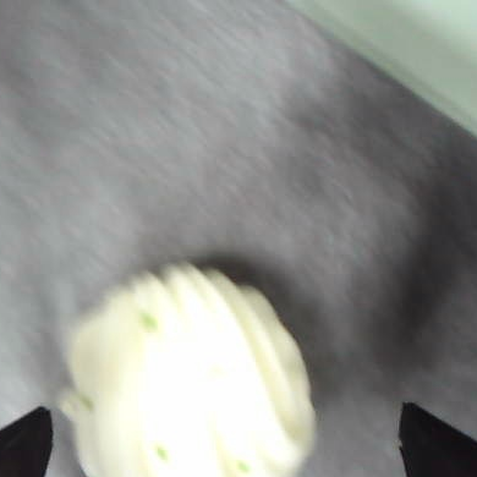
How far do the fingertips need to slide left or right to match up with the ridged bun near (190, 417)?
=> Should be 0.8 cm to the left.
How far up or down in the gripper frame must the TCP shift to be aligned with the ridged bun near (190, 417)?
=> Jog 0.8 cm up.
